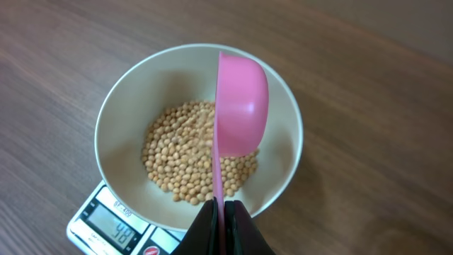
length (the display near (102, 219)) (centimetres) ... 5
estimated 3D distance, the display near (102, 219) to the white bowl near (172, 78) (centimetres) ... 16
